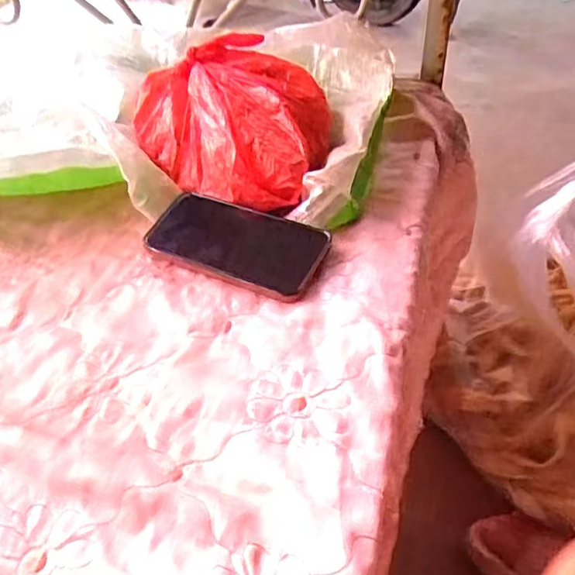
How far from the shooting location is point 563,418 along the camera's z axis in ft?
2.17

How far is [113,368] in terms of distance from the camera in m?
0.43

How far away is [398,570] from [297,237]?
0.43 m

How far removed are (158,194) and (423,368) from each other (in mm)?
333

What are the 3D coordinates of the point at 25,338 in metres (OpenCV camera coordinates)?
(-0.214, 0.041, 0.460)

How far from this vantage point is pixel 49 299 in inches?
19.33

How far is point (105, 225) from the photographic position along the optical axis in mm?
561

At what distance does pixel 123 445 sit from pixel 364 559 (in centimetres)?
16.9

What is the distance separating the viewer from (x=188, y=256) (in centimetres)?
49.7

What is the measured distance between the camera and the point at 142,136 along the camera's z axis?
1.918ft

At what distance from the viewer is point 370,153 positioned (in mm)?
556

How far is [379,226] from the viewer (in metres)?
0.52

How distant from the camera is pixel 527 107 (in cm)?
137.3

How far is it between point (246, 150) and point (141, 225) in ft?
0.42

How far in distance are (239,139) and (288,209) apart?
3.21 inches

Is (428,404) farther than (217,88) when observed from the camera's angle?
Yes

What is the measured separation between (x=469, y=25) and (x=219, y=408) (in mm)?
1590

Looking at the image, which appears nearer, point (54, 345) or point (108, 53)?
point (54, 345)

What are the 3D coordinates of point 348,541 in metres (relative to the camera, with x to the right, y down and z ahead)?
(0.035, 0.145, 0.322)

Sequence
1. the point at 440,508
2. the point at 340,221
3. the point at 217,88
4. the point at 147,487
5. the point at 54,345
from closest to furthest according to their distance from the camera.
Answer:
the point at 147,487 < the point at 54,345 < the point at 340,221 < the point at 217,88 < the point at 440,508

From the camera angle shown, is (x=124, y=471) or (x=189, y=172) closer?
(x=124, y=471)

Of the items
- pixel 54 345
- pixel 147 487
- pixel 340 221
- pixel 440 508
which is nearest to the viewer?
pixel 147 487

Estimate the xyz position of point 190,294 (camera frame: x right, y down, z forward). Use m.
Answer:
(-0.083, 0.006, 0.483)
